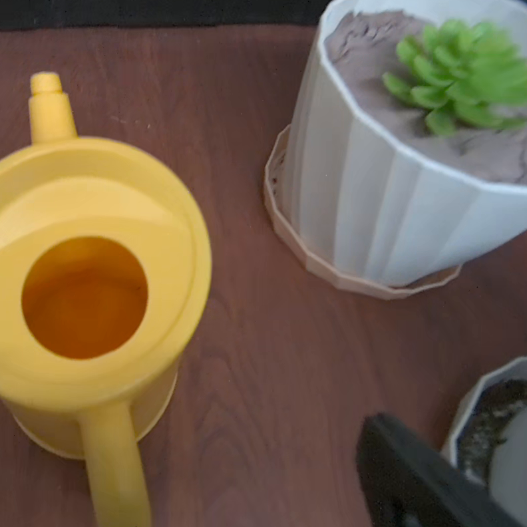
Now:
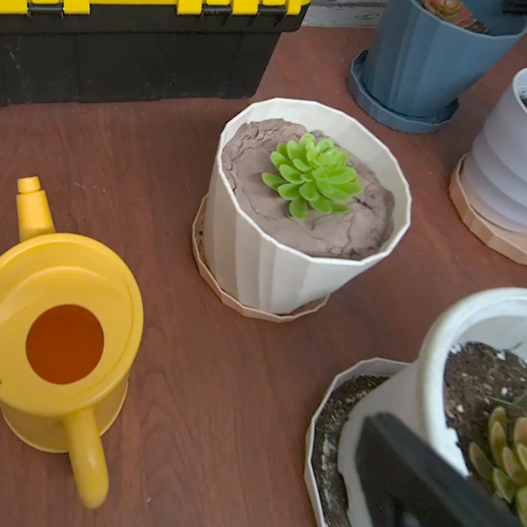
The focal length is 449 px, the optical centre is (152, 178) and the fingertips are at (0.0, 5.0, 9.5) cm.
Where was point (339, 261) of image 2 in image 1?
out of view
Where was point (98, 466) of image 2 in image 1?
[133, 488]
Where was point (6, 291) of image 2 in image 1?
out of view
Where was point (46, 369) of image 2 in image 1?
[53, 335]
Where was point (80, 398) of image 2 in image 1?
[108, 383]
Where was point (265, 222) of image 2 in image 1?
[395, 136]
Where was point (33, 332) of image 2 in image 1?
[35, 276]
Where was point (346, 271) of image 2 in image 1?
out of view
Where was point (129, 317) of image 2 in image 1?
[189, 261]
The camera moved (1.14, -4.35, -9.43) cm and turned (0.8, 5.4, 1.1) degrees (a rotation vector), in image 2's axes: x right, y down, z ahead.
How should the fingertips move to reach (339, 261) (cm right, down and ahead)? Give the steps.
In image 1: out of view, so can't triangulate
Depth by eye ≈ 27.3 cm
Right of the camera ≈ 11.4 cm
Down from the camera ≈ 4.8 cm
From the fingertips = (right, down, depth) − fingertips = (11.4, 4.8, 27.3) − (0.0, 5.0, 9.5) = (11.4, -0.2, 17.8) cm
Between the fingers? no
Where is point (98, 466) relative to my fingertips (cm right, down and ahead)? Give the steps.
In image 1: (133, 488)
Lens distortion: small, but non-square pixels can throw off triangulation
Depth by eye ≈ 22.7 cm
Right of the camera ≈ -2.7 cm
Down from the camera ≈ 13.6 cm
From the fingertips = (right, down, depth) − fingertips = (-2.7, 13.6, 22.7) − (0.0, 5.0, 9.5) = (-2.7, 8.6, 13.2) cm
Between the fingers? no
